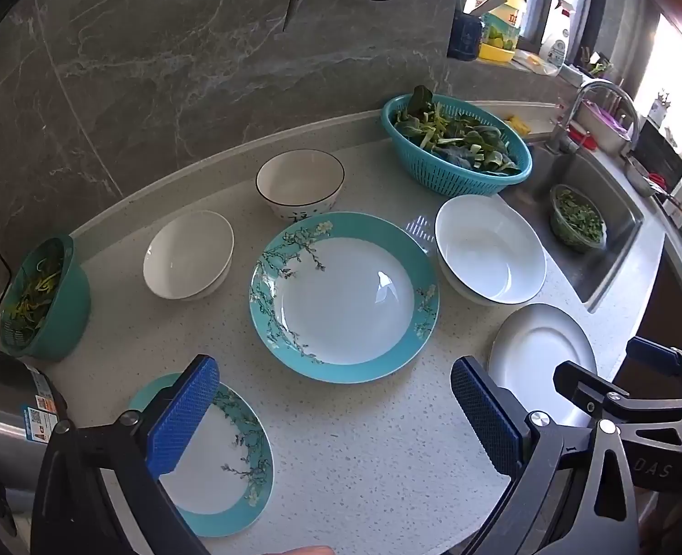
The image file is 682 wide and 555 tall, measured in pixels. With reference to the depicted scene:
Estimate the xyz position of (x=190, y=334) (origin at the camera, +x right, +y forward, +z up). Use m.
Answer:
(-0.191, 0.318, -0.072)

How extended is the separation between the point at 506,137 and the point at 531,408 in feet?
1.54

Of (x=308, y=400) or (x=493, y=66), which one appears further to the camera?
(x=493, y=66)

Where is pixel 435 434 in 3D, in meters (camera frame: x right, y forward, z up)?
(0.105, 0.264, -0.172)

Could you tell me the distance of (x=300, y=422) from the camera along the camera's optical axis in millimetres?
267

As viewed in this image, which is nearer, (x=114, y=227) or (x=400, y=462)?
(x=400, y=462)

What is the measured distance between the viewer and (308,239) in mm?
367

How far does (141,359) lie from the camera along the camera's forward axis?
0.973 ft

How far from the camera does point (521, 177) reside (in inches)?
14.20

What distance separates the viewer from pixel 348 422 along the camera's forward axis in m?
0.27

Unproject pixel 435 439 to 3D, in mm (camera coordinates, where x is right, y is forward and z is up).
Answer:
(105, 261, -177)

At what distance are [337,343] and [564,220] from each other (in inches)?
30.84

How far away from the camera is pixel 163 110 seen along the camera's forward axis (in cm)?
28.4

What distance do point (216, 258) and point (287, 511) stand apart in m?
0.32

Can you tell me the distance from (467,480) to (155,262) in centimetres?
47.9

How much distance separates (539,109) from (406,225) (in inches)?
29.89

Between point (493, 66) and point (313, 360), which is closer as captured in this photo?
point (313, 360)

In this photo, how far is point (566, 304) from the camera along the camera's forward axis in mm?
342

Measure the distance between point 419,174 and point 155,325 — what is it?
1.485ft

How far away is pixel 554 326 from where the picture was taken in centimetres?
32.0

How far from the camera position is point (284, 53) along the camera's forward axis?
0.30 metres
